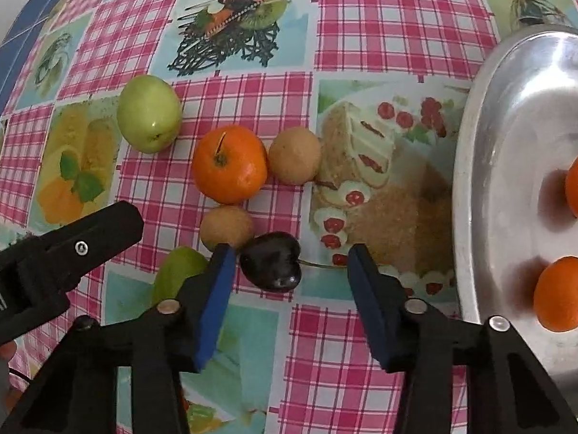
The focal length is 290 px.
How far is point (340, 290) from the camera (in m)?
0.130
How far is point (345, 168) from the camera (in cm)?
14.6
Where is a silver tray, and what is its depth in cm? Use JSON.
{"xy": [527, 115], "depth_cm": 12.6}
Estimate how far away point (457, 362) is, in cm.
6.2
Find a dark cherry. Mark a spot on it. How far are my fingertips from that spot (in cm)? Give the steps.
Where the fingertips would meet: at (290, 256), depth ≈ 12.9 cm
Dark cherry: at (269, 264), depth ≈ 12.2 cm
Ahead = object depth - fingertip depth = 12.2 - 12.9 = -0.7 cm
Right of the fingertips ≈ -0.9 cm
Down from the fingertips ≈ 0.2 cm
Distance = √(ahead² + right² + down²) = √((-0.7)² + (-0.9)² + 0.2²) = 1.2 cm
